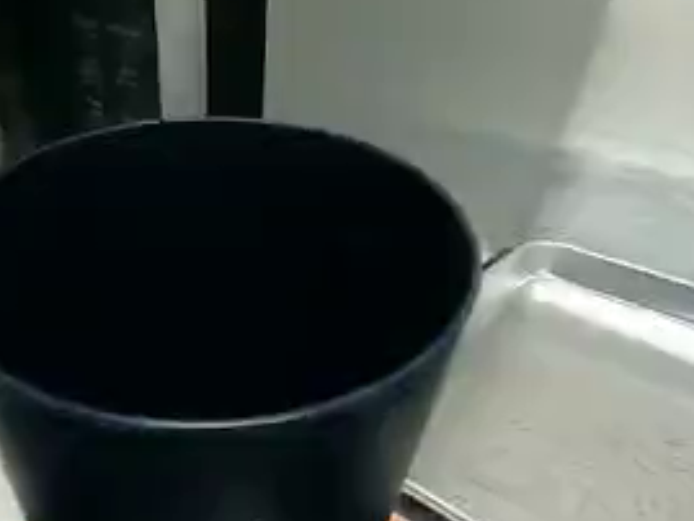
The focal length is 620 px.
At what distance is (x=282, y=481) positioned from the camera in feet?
0.220

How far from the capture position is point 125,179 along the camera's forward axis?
0.125m

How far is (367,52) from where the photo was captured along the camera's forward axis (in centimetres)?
28.3

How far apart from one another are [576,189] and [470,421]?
0.257m

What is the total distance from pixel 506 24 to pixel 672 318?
0.869 feet

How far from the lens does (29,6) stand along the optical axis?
0.254 m

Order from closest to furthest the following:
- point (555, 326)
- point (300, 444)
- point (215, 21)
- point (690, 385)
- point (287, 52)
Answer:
point (300, 444), point (215, 21), point (287, 52), point (690, 385), point (555, 326)

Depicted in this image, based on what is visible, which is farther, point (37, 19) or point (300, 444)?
point (37, 19)

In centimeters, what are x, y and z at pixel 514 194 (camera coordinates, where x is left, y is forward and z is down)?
(-11.6, 50.3, -4.2)

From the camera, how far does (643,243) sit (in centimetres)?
55.4

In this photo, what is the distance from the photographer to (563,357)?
466 mm

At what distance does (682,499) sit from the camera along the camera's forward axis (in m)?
0.356

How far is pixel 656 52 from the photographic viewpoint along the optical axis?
0.539 metres

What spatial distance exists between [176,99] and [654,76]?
429mm

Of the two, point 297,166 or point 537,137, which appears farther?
point 537,137

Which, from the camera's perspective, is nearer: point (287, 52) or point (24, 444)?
point (24, 444)

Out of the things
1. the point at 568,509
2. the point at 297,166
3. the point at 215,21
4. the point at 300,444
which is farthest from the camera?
the point at 568,509

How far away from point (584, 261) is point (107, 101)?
41.8 centimetres

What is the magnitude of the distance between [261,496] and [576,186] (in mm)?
543

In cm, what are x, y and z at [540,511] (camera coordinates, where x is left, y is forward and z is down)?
(-10.1, 33.3, 13.3)

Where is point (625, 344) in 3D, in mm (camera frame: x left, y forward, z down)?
(-195, 491, 65)

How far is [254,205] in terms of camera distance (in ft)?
0.454

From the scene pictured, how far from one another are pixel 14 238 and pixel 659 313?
50.8 centimetres
